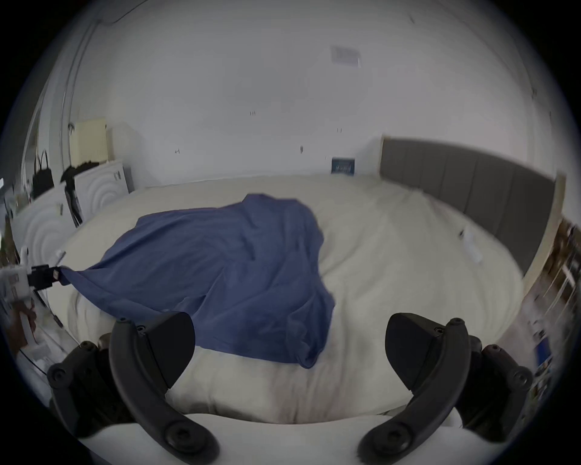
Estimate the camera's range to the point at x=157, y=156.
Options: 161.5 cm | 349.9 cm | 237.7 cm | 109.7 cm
109.7 cm
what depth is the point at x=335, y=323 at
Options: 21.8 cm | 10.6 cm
21.8 cm
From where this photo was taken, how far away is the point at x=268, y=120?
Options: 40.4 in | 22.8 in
40.4 in
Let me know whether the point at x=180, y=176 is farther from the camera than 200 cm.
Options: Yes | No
No
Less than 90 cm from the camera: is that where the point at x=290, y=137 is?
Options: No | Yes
No
